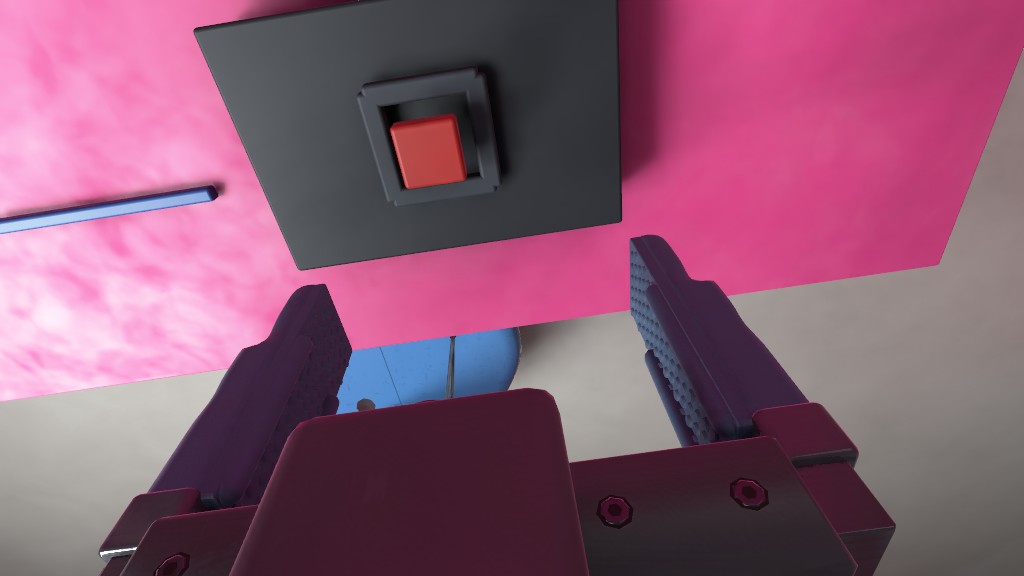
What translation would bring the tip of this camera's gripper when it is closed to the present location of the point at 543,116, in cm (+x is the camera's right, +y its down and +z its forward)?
(2.4, -8.4, 7.1)

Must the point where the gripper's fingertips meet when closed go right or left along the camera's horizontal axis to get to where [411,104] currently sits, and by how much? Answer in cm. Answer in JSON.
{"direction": "left", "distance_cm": 3.7}

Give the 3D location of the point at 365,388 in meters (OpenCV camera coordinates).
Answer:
(-0.317, 0.218, 1.050)

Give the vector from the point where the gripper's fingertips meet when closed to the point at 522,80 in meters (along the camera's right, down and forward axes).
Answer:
(0.014, -0.097, 0.062)

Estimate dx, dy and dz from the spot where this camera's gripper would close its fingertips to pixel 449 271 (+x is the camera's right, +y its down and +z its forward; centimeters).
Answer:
(-3.2, -1.4, 16.0)

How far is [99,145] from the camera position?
264 millimetres

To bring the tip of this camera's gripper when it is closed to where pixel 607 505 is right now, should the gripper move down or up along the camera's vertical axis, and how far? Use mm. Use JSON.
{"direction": "down", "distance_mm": 26}

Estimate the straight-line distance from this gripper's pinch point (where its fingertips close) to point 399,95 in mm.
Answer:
111

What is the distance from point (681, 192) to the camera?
297 millimetres

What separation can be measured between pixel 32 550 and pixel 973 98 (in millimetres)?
2680

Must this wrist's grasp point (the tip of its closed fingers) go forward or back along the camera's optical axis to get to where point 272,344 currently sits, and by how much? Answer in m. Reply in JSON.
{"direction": "back", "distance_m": 0.033}

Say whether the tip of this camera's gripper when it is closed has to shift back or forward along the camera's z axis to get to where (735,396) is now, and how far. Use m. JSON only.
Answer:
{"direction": "back", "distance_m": 0.067}

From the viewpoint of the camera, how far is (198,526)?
0.07 meters

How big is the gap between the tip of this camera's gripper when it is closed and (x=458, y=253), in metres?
0.16

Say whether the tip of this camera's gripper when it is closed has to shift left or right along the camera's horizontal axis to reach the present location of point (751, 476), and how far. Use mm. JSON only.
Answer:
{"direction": "right", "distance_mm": 42}

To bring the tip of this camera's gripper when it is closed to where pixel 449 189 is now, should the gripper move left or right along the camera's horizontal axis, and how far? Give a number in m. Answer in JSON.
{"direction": "left", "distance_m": 0.021}

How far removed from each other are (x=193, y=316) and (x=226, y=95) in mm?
174

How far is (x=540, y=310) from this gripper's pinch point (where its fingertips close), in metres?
0.18

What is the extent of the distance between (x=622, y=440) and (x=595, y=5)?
155.9 centimetres

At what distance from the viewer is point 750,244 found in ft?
1.05
